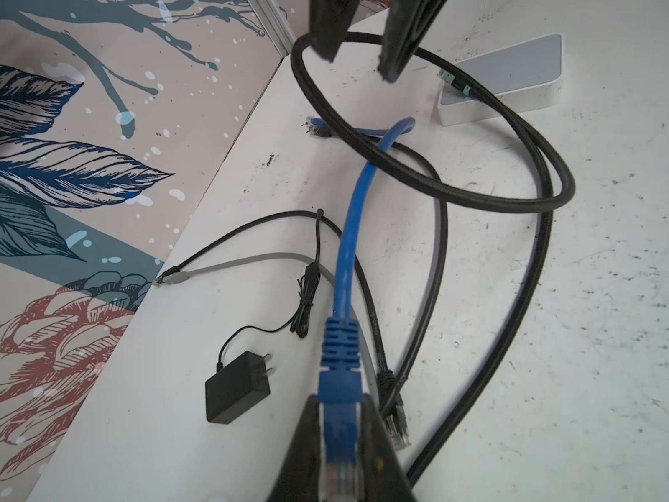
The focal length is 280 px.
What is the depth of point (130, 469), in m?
0.283
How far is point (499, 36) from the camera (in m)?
0.332
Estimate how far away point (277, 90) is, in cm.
59.4
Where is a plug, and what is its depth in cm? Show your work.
Pixel: (237, 388)
Endpoints: (224, 366), (252, 406)
Apparent span = √((252 − 224)² + (406 − 366)²) = 49 px
True span ≈ 4.1 cm
Depth = focal length × true span ÷ apparent span = 280 × 4.1 ÷ 49 = 23.4 cm
